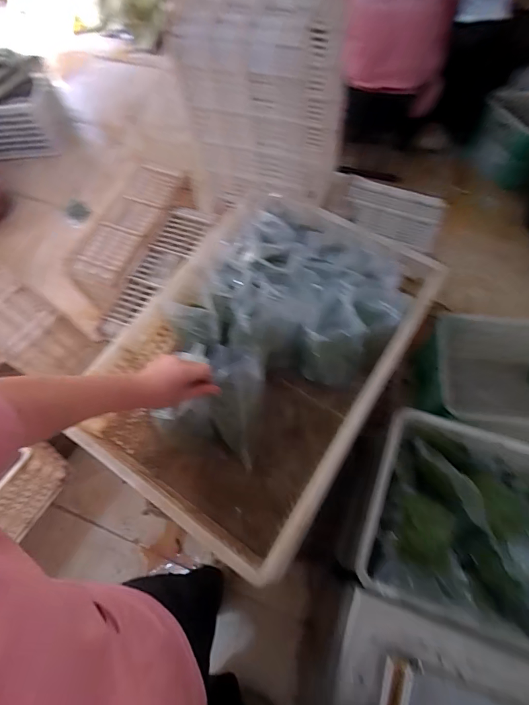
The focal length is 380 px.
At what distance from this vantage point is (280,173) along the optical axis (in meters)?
0.92

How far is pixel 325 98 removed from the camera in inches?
43.34

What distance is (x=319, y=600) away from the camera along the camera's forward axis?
3.948ft

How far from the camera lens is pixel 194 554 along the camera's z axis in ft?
4.20

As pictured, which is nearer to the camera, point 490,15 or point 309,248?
point 309,248

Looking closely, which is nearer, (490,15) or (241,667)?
(241,667)

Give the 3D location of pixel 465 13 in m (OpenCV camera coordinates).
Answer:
(1.024, -1.730, 1.940)

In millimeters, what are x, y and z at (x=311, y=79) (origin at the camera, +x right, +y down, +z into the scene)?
(134, -784, 1090)

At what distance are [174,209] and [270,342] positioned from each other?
61.2 centimetres

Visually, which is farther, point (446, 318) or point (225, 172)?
point (446, 318)

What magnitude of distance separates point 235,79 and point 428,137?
63.19 inches

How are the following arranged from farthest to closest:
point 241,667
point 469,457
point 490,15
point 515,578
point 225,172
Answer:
point 490,15 → point 241,667 → point 225,172 → point 469,457 → point 515,578

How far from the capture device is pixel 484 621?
2.220ft

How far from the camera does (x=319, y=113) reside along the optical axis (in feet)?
3.71

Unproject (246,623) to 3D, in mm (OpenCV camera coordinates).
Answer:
(-57, 852, 1195)

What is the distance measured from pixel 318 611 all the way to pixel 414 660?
0.81 metres

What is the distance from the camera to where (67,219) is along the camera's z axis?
2109mm

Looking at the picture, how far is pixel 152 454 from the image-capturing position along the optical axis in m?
0.78

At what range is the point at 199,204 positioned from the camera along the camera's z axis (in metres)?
1.13

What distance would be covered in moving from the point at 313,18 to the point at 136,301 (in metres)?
0.82

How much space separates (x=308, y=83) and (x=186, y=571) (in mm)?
1573

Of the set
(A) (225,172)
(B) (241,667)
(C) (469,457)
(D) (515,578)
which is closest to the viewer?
(D) (515,578)

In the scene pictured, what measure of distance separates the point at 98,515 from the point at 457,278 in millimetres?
1726
